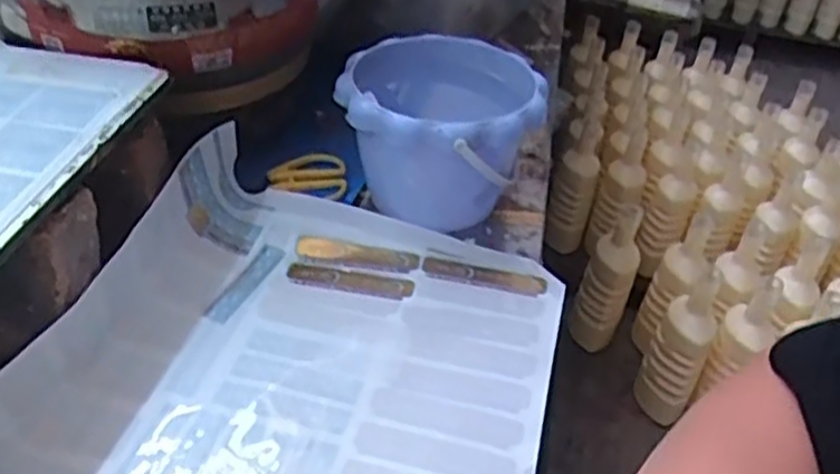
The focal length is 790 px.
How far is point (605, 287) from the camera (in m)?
1.24
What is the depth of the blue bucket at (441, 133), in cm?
62.0
